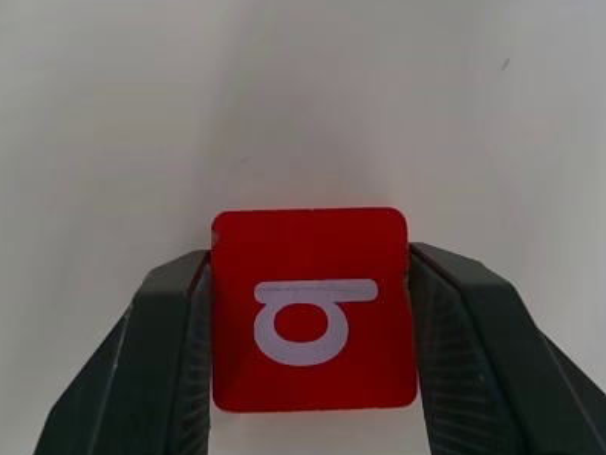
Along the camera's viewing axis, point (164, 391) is 64mm out.
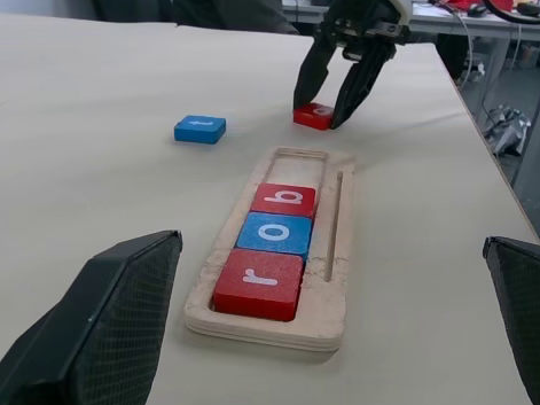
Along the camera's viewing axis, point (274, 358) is 149mm out.
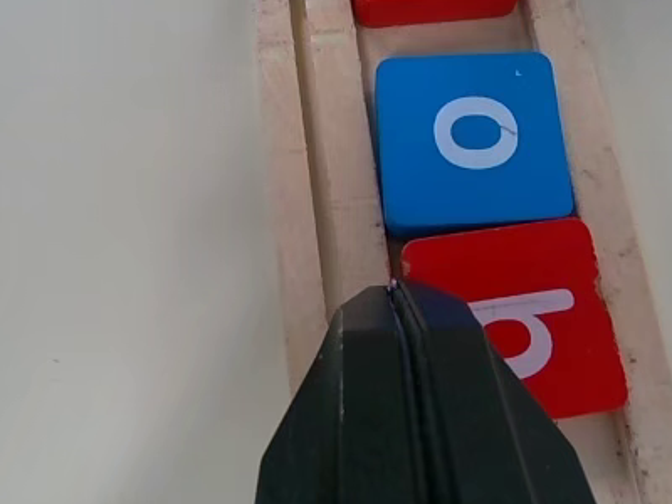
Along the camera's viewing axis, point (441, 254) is 103mm out.
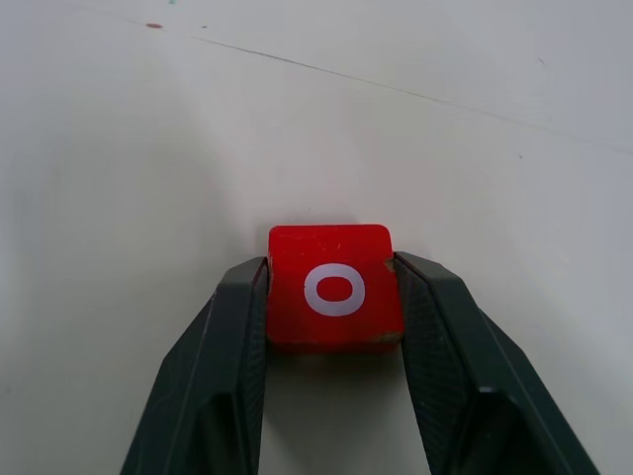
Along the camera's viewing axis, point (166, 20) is 164mm out.
